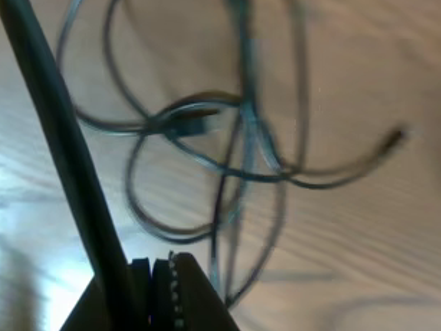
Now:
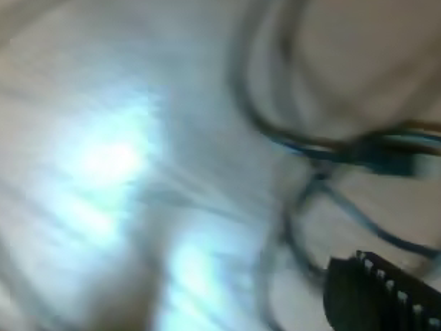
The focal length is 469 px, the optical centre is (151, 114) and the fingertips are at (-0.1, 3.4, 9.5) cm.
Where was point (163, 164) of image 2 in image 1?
[13, 169]
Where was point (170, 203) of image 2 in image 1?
[26, 202]
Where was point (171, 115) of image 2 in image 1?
[11, 127]
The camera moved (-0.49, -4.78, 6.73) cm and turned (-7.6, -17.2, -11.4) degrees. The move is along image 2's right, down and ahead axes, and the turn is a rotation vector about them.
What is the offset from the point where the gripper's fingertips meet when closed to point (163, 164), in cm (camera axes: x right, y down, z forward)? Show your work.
Same point in image 1: (13, 169)
Lens distortion: small
With the camera's turn undone = (13, 169) rotated by (7.6, 17.2, 11.4) degrees = (156, 92)
Parallax in y = 92 - 164 = -72 px
Pixels from centre = 92 - 114 = -22 px
Depth = (focal length * move down - pixels from centre * move ahead) / parallax = (469 * (-4.78) - (-22) * 6.73) / (-72) = (-2241.82 - (-148.06)) / (-72) = -2093.76 / (-72) = 29.1 cm
Right of the camera = (x - centre x) * depth / focal length = (163 - 151) * 29.1 / 469 = 0.7 cm
Down from the camera = (y - centre y) * depth / focal length = (164 - 114) * 29.1 / 469 = 3.1 cm
Offset = (right, down, depth) - fingertips = (0.7, 3.1, 29.1) - (-0.1, 3.4, 9.5) = (0.8, -0.3, 19.6) cm
Would the fingertips close on that exact spot? no
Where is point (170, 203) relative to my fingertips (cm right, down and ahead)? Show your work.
Same point in image 1: (26, 202)
Lens distortion: small
With the camera's turn undone = (26, 202) rotated by (7.6, 17.2, 11.4) degrees = (162, 125)
Parallax in y = 125 - 203 = -78 px
Pixels from centre = 125 - 114 = 11 px
Depth = (focal length * move down - pixels from centre * move ahead) / parallax = (469 * (-4.78) - 11 * 6.73) / (-78) = (-2241.82 - 74.03) / (-78) = -2315.85 / (-78) = 29.7 cm
Right of the camera = (x - centre x) * depth / focal length = (170 - 151) * 29.7 / 469 = 1.2 cm
Down from the camera = (y - centre y) * depth / focal length = (203 - 114) * 29.7 / 469 = 5.6 cm
Offset = (right, down, depth) - fingertips = (1.2, 5.6, 29.7) - (-0.1, 3.4, 9.5) = (1.3, 2.2, 20.2) cm
Would the fingertips close on that exact spot? no
